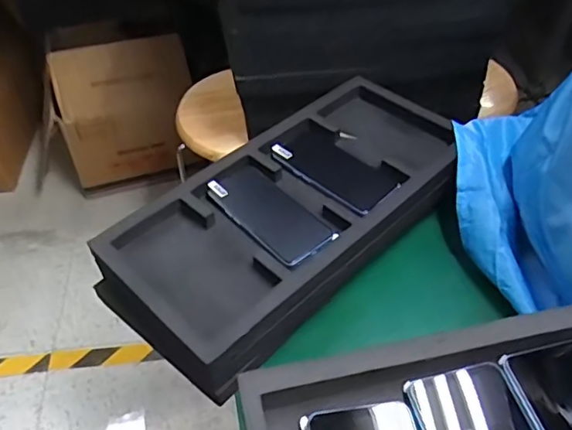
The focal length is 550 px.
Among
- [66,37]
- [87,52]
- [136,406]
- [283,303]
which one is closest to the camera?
[283,303]

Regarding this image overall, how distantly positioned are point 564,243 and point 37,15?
164.2 cm

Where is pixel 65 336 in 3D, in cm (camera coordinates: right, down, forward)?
(-49.1, 27.1, 121.5)

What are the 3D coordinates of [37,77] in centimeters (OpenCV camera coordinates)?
(-78.7, -43.4, 173.0)

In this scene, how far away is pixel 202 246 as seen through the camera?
2.140 ft

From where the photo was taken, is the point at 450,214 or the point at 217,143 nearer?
the point at 450,214

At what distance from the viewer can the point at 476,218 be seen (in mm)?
701

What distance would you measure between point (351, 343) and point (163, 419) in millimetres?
592

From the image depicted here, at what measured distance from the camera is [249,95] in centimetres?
92.3

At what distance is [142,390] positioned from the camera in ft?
3.721

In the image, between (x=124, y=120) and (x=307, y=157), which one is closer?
(x=307, y=157)

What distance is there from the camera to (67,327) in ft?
4.055

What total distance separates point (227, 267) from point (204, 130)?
0.463 meters

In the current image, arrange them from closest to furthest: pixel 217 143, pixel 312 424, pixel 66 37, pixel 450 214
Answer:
pixel 312 424 < pixel 450 214 < pixel 217 143 < pixel 66 37

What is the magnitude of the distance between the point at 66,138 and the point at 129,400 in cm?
67.4

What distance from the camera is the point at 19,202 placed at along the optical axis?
1532 millimetres

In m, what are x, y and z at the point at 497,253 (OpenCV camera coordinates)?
(0.260, 0.047, 0.672)

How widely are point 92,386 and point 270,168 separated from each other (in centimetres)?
70.3

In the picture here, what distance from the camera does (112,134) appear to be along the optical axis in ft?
4.681

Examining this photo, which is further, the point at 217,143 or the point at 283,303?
the point at 217,143

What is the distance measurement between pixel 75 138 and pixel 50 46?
1.666ft

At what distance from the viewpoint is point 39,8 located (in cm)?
166.4

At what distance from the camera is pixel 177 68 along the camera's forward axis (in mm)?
1425
